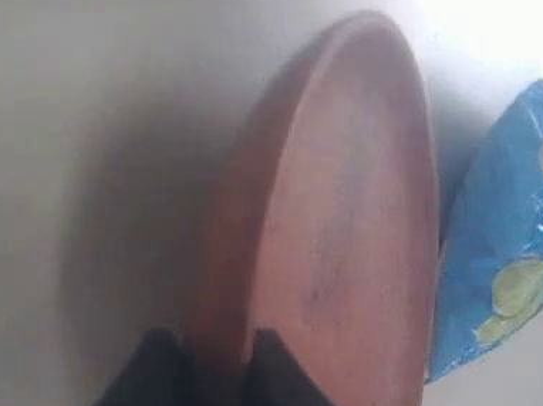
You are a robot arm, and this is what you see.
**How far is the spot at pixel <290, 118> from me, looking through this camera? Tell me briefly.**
Estimated at 123 millimeters.

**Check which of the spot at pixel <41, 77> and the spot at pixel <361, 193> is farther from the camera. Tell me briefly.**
That would be the spot at pixel <361, 193>.

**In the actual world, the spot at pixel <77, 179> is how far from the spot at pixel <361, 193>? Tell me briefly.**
Roughly 88 millimeters.

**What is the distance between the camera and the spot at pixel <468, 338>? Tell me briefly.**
Roughly 287 millimeters.

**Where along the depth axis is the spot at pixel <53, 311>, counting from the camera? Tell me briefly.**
It's 164 millimeters away.

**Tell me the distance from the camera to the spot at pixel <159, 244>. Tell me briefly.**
Estimated at 186 millimeters.

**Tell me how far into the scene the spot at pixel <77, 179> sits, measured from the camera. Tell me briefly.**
Somewhere near 165 millimeters.

